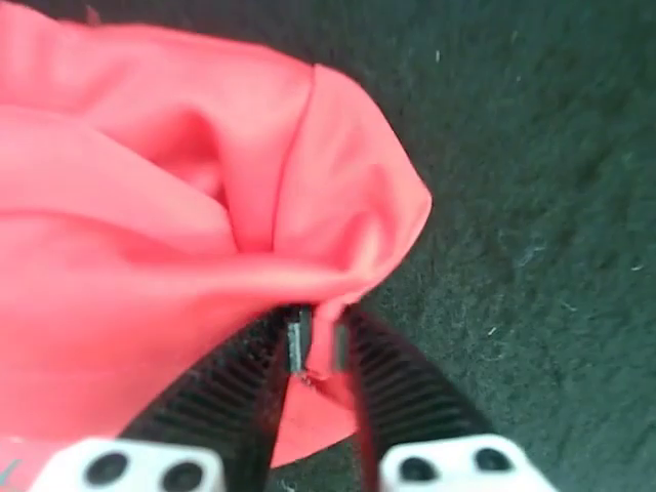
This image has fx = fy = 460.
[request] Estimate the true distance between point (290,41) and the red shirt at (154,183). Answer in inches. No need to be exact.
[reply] ~2in
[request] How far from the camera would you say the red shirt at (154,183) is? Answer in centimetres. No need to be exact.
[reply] ~12cm
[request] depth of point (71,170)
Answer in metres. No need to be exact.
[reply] ~0.12m
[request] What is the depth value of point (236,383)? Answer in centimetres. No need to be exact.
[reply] ~10cm
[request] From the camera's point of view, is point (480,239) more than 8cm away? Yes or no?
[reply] Yes
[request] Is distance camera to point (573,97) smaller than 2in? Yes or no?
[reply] No
